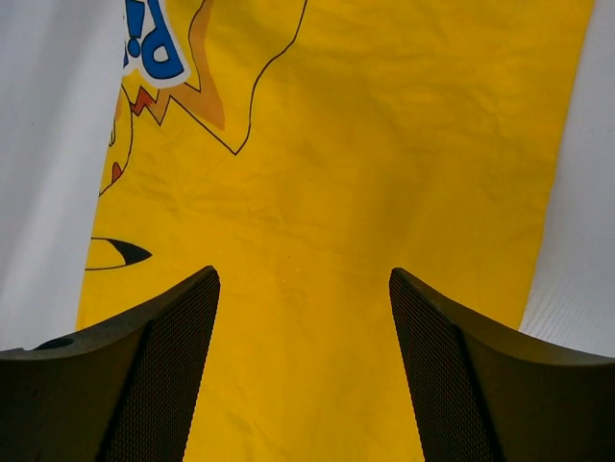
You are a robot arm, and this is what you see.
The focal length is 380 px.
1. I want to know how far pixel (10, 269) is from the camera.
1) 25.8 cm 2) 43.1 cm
2)
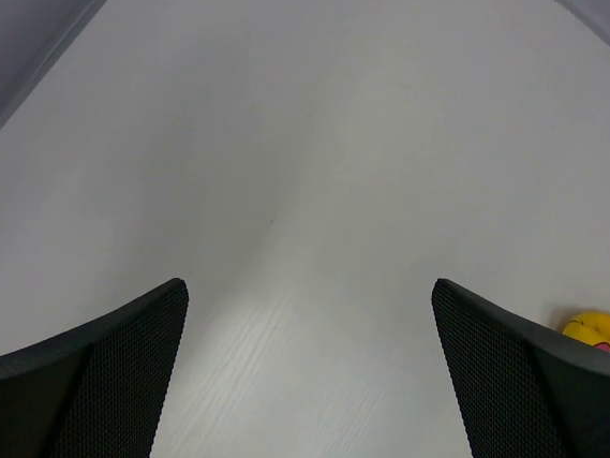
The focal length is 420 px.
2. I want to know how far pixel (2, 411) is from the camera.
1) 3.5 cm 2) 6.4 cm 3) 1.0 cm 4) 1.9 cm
2)
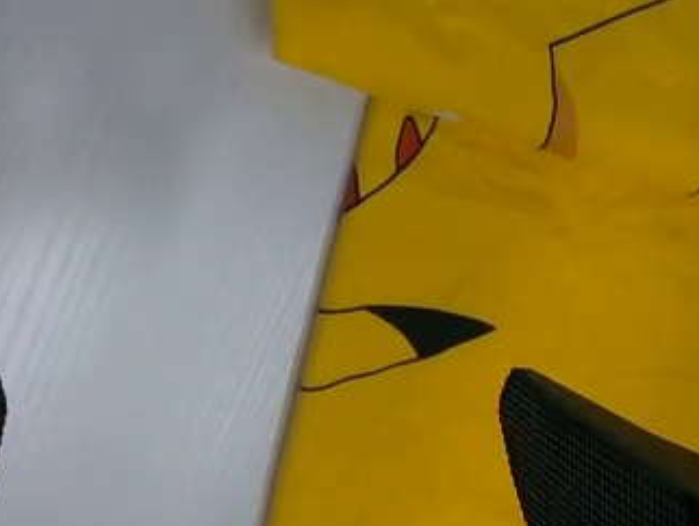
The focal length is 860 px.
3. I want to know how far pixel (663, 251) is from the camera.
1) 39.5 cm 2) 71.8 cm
1)
